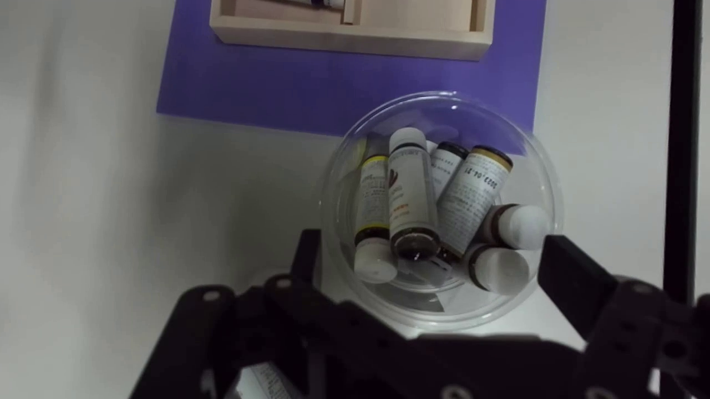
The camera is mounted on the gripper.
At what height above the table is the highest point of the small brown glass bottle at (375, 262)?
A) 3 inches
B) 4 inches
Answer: A) 3 inches
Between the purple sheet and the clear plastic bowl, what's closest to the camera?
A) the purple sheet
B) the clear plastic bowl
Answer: B) the clear plastic bowl
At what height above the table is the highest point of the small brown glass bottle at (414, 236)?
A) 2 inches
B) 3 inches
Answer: B) 3 inches
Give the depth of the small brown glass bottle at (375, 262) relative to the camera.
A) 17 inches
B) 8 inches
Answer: B) 8 inches
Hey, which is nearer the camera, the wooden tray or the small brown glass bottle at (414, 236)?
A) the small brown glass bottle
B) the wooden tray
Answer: A) the small brown glass bottle
